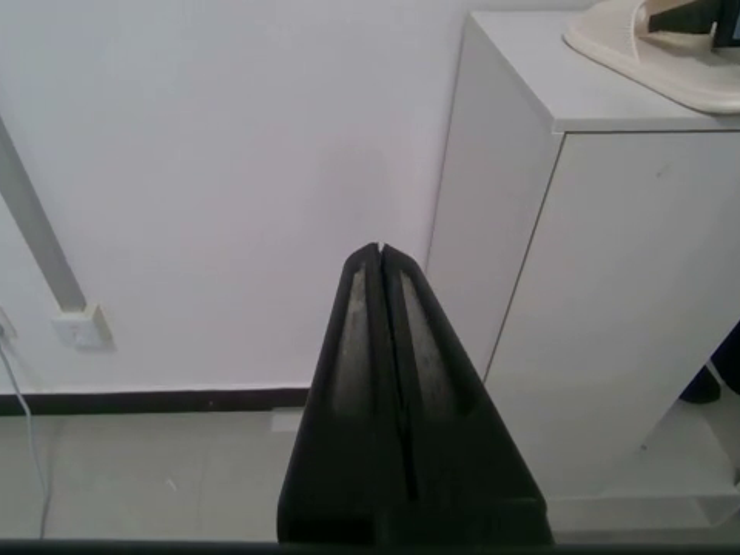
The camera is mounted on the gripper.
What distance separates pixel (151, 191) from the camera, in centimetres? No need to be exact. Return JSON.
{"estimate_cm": 60}
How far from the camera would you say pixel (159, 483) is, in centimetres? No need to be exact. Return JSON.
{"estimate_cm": 80}
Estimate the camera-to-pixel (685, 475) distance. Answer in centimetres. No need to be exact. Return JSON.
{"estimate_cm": 75}
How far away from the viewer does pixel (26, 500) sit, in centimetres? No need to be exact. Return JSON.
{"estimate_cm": 76}
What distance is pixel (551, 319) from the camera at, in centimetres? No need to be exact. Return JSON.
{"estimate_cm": 44}
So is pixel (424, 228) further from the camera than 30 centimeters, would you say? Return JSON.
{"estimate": true}
